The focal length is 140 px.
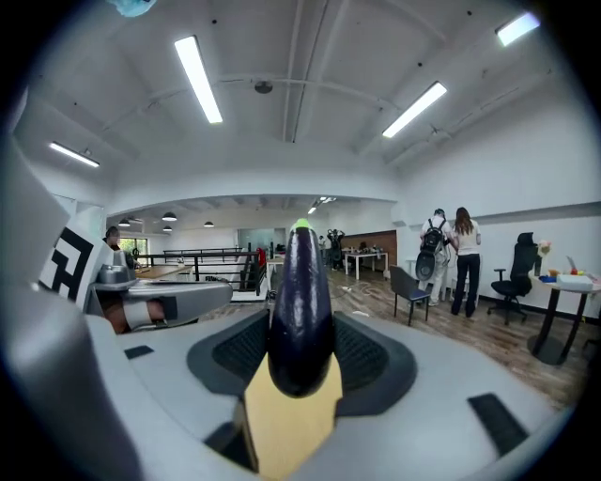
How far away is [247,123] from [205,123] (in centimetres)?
91.4

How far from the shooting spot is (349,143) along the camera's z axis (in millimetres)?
3001

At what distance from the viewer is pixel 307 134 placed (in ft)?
9.091

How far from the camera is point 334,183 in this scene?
10.094 ft

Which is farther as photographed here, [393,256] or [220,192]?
[393,256]

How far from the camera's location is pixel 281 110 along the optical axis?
2096mm

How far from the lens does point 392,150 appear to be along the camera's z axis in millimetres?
2919

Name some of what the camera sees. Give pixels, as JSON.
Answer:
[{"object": "eggplant", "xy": [300, 315]}]

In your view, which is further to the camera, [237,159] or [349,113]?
[237,159]

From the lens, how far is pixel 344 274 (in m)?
4.756

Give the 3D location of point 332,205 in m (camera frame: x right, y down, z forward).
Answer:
(1.370, -1.627, 6.287)

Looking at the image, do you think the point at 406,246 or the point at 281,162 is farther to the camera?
the point at 406,246

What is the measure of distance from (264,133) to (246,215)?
11.923 feet

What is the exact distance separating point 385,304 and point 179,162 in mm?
5391

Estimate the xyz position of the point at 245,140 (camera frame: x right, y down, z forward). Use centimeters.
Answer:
(-130.9, -229.5, 271.3)

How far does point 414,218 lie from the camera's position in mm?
3041

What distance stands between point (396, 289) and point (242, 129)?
412.8 cm

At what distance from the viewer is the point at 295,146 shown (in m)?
2.925
